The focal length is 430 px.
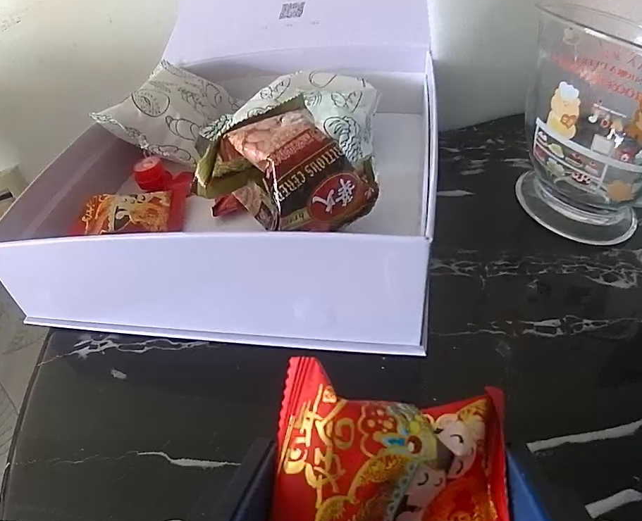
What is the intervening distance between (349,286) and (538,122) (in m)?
0.131

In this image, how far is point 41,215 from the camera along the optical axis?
221 millimetres

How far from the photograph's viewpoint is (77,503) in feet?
0.447

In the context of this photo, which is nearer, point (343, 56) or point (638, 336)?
point (638, 336)

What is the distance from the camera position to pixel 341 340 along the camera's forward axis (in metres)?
0.170

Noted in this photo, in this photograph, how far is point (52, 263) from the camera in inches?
6.73

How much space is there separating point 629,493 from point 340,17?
351 mm

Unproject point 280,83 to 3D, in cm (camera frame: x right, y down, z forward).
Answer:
(-3.1, -12.1, 27.9)

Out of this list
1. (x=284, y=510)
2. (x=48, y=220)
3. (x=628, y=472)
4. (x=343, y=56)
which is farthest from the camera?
(x=343, y=56)

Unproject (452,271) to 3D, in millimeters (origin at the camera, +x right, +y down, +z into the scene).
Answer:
(63, 4, 200)

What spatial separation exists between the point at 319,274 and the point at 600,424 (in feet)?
0.400

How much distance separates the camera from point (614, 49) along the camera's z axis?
0.131 meters

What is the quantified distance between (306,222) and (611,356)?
147 millimetres

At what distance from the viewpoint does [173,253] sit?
153 millimetres

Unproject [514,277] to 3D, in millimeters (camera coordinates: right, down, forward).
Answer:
(92, 6, 193)

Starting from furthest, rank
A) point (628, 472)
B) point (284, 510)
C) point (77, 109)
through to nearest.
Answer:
point (77, 109) > point (628, 472) > point (284, 510)

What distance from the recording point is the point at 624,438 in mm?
125

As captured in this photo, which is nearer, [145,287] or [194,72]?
[145,287]

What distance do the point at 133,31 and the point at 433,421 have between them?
2.167 ft

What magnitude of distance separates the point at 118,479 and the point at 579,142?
0.808 ft

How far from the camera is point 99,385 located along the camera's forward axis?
0.178 meters

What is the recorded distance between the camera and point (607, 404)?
137 mm

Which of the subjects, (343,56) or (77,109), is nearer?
(343,56)
